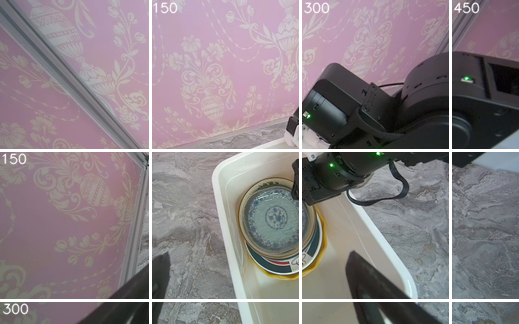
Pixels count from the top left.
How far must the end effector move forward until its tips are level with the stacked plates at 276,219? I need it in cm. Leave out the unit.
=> 26.7
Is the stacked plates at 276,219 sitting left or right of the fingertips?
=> right
